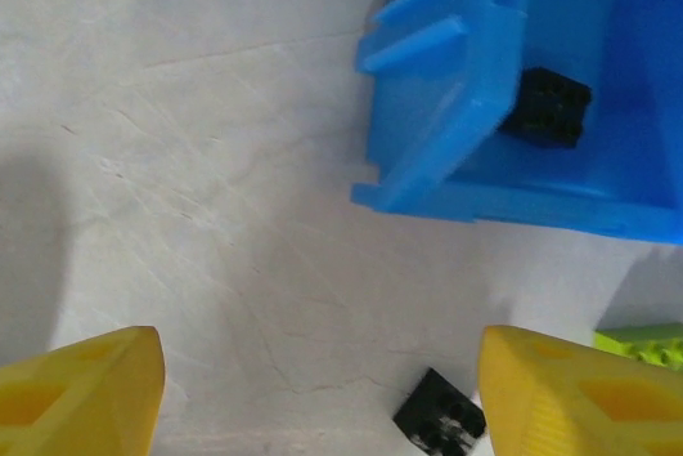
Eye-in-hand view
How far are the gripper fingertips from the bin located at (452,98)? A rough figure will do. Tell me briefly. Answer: 8cm, roughly.
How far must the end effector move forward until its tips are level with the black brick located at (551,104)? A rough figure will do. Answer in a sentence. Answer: The black brick located at (551,104) is 16cm ahead.
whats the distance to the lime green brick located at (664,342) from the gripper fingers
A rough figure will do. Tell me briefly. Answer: 26cm, roughly.
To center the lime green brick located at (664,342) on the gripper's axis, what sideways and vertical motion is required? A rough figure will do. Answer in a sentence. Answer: Shift 19cm right and 13cm down.
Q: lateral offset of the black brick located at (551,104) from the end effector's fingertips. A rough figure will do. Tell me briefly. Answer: 11cm right, more or less.
